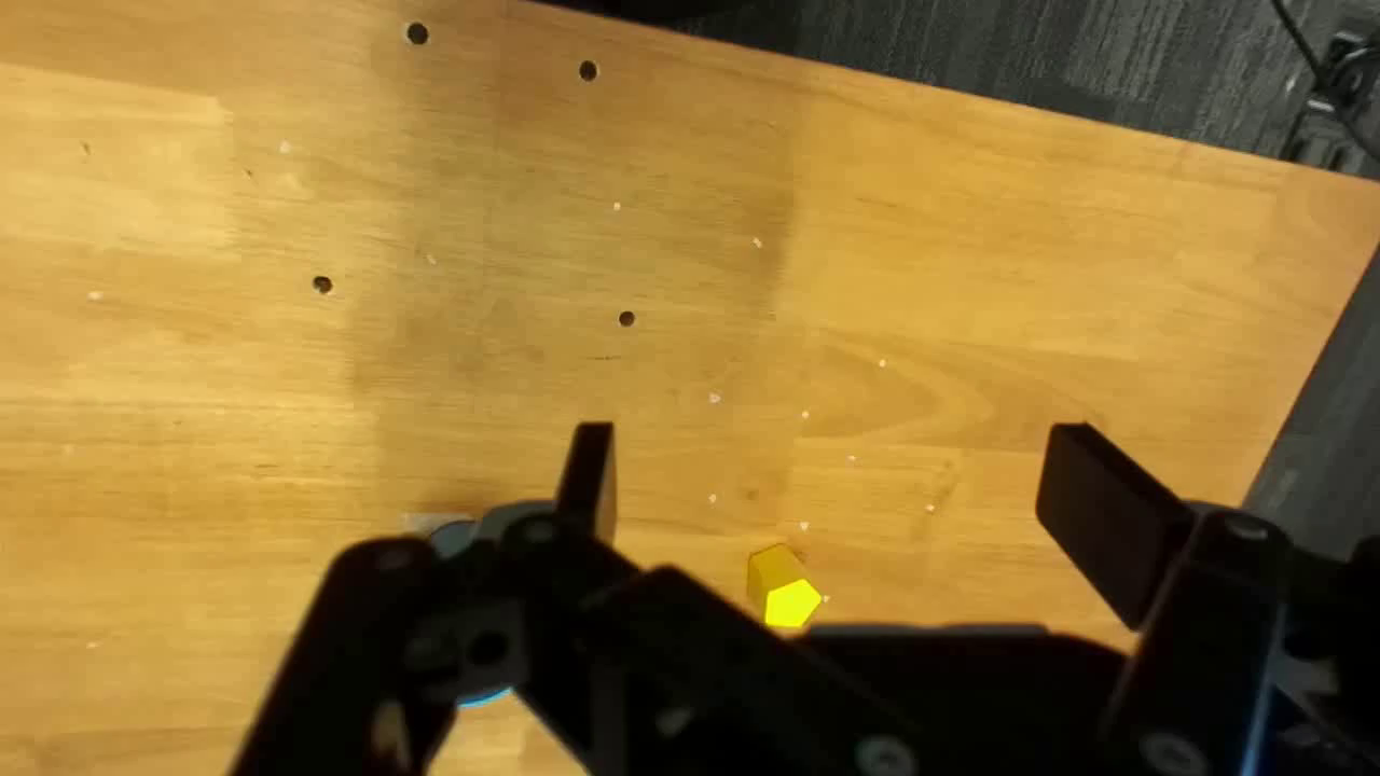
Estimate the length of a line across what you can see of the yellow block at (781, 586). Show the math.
Real size ≈ 4.1 cm
Edge pixels: (753, 603), (804, 574)
Size in the image = √((804 − 753)² + (603 − 574)²) = 59 px
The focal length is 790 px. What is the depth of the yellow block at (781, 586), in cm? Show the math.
Depth = focal length × real size / size in the image = 790 × 4.1 / 59 = 54.9 cm
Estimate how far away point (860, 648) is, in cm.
9.4
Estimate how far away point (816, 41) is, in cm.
118.4
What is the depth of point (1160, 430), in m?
0.587
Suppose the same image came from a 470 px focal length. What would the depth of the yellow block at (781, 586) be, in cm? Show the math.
Depth = focal length × real size / size in the image = 470 × 4.1 / 59 = 32.7 cm
